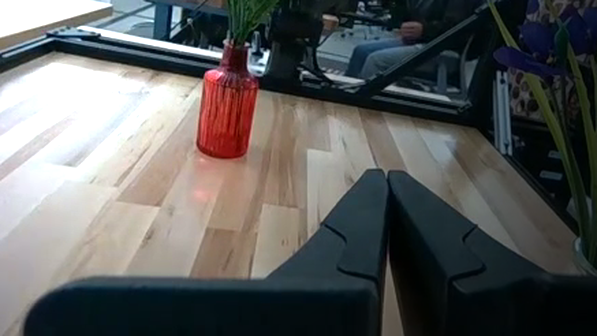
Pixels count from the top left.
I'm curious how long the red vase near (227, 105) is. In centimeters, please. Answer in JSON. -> {"estimate_cm": 12.7}
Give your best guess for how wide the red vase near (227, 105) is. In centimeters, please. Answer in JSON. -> {"estimate_cm": 5.7}
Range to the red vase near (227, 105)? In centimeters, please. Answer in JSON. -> {"estimate_cm": 48.1}
